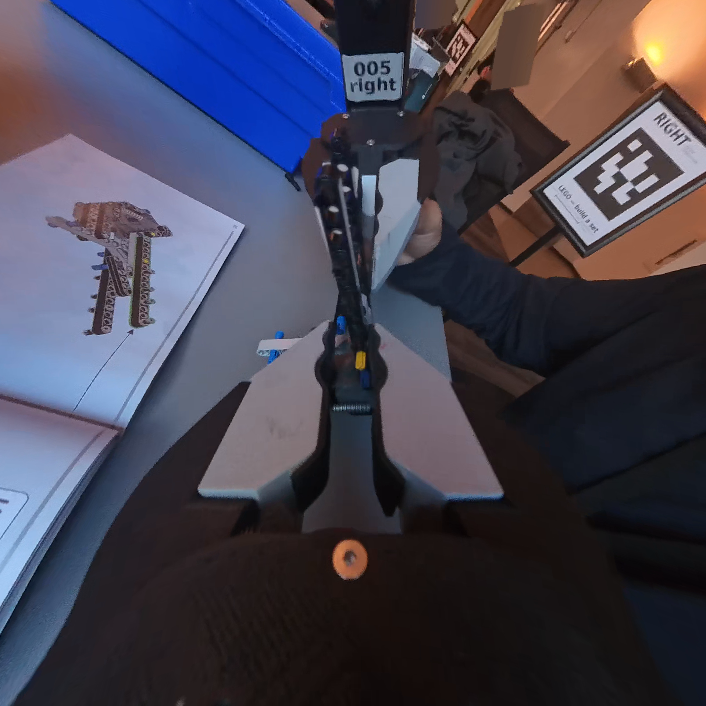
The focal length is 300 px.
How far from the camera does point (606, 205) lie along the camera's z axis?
0.762 meters

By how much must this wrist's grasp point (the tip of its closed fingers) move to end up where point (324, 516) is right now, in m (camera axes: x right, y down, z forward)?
(-0.016, 0.109, 0.019)

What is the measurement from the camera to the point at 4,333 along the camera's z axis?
134 millimetres

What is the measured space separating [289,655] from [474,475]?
47 millimetres

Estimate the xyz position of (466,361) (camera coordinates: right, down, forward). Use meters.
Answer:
(0.741, 0.054, 1.942)

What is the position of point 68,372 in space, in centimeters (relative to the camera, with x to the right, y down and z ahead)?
(-13.3, 0.9, 13.9)

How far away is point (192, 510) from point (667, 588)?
0.267 m

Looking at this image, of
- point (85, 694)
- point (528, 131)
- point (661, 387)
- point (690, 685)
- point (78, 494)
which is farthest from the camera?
point (528, 131)

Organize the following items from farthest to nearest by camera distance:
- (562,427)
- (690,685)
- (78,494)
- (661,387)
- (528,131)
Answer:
(528,131), (562,427), (661,387), (690,685), (78,494)

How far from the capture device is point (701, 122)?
65.7cm

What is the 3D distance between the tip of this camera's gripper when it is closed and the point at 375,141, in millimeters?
136

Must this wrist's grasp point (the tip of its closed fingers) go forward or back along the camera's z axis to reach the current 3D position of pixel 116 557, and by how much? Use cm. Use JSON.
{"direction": "back", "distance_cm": 9.9}

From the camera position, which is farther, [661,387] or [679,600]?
[661,387]

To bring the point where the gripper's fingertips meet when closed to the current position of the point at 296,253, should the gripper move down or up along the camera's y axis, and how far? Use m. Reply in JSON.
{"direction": "up", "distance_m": 0.081}

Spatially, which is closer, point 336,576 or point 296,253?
point 336,576

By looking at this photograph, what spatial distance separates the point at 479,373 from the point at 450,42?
2.841 metres

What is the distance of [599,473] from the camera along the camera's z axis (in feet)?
0.786

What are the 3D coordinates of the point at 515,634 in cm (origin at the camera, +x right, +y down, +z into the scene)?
(2.3, 4.0, 4.2)

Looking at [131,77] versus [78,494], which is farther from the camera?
[131,77]

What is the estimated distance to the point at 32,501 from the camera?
0.097 meters

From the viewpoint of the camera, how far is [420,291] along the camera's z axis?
36.0 cm

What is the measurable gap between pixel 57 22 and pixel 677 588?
2.137ft

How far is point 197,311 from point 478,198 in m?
1.145

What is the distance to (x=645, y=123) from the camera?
0.706 meters

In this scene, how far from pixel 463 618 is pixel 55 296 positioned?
21.4 centimetres

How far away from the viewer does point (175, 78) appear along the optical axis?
1.008ft

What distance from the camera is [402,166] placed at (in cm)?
19.1
